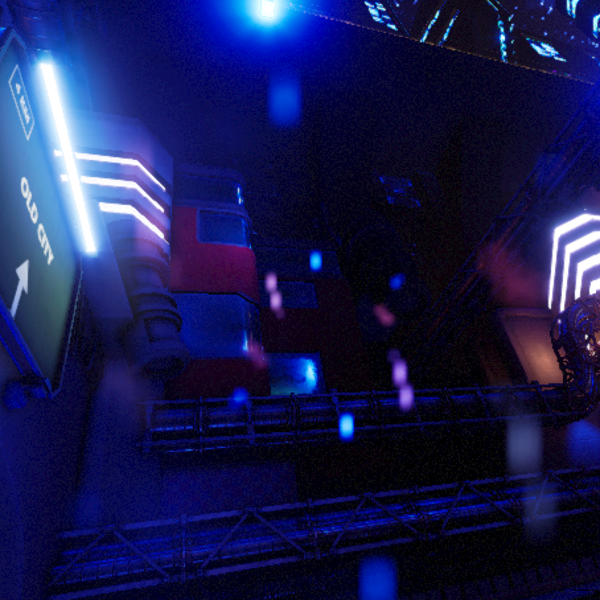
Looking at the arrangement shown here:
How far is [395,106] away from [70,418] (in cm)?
6772

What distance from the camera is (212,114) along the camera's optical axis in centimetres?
6701

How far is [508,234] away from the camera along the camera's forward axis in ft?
86.9

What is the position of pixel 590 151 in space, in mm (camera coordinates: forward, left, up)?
(21938, -15364, 7794)

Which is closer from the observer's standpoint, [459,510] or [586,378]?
[459,510]

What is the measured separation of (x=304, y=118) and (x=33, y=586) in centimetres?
6803

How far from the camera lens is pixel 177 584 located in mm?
15851

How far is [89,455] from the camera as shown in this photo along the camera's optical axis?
61.4 ft

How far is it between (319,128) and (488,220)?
3248cm

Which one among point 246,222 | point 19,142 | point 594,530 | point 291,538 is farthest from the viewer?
point 246,222

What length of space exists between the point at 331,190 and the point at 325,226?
19.5 meters

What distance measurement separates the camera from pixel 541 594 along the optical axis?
16725 millimetres

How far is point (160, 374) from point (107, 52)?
183 feet

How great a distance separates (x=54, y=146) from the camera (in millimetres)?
31446

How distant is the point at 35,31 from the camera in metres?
32.5

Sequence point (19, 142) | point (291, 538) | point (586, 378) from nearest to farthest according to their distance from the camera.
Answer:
point (19, 142) → point (291, 538) → point (586, 378)

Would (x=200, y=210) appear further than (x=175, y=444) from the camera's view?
Yes

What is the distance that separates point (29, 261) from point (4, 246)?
59.0 inches

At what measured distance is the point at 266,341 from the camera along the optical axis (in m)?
37.8

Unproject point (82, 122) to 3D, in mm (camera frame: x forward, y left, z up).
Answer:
(33484, 15831, 12914)

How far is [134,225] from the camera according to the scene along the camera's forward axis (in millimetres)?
23067

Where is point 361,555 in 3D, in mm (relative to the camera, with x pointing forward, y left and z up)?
(17237, -2668, -11014)

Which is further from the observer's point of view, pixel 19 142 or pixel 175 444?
pixel 175 444
